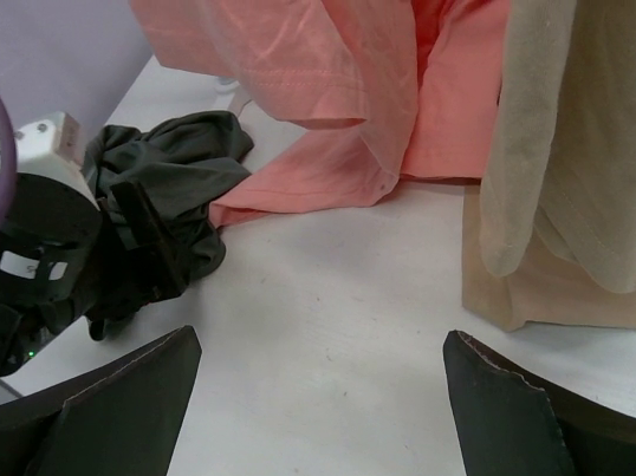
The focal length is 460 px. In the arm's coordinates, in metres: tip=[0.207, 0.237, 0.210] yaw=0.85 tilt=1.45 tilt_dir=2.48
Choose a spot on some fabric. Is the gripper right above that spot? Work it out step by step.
Fabric: pixel (390, 82)
Going straight down, the gripper lands at: (456, 457)
Offset right in the image ≈ 0.011 m, after correcting for the viewing angle (in raw pixels, the point is left of the landing spot)
Offset up in the image ≈ 0.233 m
Image right, in the arm's axes = (cos(yaw), sin(yaw)) = (cos(0.85), sin(0.85)) = (0.660, 0.751)
Image up, in the arm's axes = (-sin(yaw), cos(yaw)) = (-0.751, 0.660)
Move = offset right × image right + offset up × image up = 0.011 × (0.660, 0.751) + 0.233 × (-0.751, 0.660) = (-0.168, 0.162) m
New position = tip + move = (0.207, 0.237) + (-0.168, 0.162) = (0.039, 0.399) m
Distance to move = √((-0.168)² + 0.162²) = 0.233 m
Lined up (within 0.02 m)? 0.233 ≥ 0.02, so no
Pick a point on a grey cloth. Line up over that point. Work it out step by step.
Grey cloth: pixel (186, 164)
Going straight down, the gripper lands at: (456, 457)
Offset right in the image ≈ -0.239 m
Offset up in the image ≈ 0.314 m
Image right, in the arm's axes = (cos(yaw), sin(yaw)) = (cos(0.85), sin(0.85)) = (0.660, 0.751)
Image up, in the arm's axes = (-sin(yaw), cos(yaw)) = (-0.751, 0.660)
Move = offset right × image right + offset up × image up = -0.239 × (0.660, 0.751) + 0.314 × (-0.751, 0.660) = (-0.394, 0.028) m
New position = tip + move = (0.207, 0.237) + (-0.394, 0.028) = (-0.187, 0.265) m
Distance to move = √((-0.394)² + 0.028²) = 0.395 m
Lined up before moving (within 0.02 m)? 0.395 ≥ 0.02, so no
